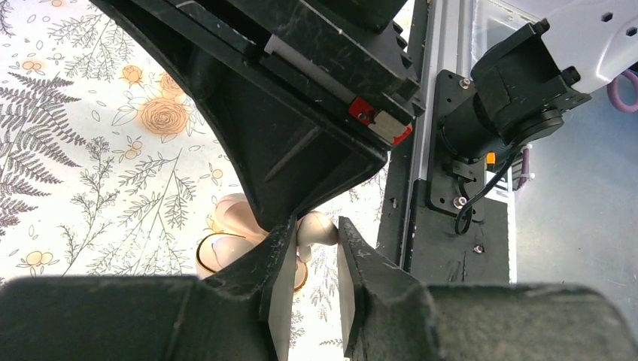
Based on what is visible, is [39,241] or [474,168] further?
[474,168]

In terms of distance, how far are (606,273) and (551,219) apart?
9.1cm

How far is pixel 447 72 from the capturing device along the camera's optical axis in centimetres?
42.9

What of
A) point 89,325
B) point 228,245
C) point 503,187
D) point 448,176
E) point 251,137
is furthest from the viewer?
point 503,187

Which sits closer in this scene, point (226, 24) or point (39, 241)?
point (226, 24)

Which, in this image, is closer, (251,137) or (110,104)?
(251,137)

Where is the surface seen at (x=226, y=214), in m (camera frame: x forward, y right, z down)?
(0.163, -0.047, 0.016)

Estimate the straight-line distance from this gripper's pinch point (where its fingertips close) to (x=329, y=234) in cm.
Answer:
0.9

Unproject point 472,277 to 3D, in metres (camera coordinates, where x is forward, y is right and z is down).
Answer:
(0.335, 0.158, 0.097)

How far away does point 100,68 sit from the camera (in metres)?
0.31

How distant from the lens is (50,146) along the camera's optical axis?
10.74 inches

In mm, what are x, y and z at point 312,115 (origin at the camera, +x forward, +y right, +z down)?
(96, -2, -20)

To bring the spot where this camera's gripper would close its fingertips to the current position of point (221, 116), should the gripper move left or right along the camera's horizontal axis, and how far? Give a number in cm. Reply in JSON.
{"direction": "left", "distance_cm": 3.3}

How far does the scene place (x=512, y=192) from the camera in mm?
396

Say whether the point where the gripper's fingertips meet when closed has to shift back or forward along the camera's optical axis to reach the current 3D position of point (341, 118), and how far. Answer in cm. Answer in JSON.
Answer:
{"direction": "back", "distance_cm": 5.2}

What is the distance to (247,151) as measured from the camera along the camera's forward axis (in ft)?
0.42

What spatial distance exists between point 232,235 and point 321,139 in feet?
0.24

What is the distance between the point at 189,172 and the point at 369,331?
0.28 m

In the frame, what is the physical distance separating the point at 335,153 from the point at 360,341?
6.6cm

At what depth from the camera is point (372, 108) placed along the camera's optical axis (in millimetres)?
94

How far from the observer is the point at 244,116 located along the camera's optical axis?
0.383 feet

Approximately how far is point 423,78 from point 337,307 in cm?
31.9

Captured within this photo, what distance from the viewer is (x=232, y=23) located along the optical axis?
0.08 meters

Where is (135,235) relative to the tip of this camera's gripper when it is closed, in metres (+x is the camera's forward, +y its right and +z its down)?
(0.118, -0.152, 0.024)

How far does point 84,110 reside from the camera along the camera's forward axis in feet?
0.95

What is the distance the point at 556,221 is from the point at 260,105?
0.43 m

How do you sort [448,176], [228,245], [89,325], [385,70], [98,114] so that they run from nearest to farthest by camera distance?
[89,325], [385,70], [228,245], [98,114], [448,176]
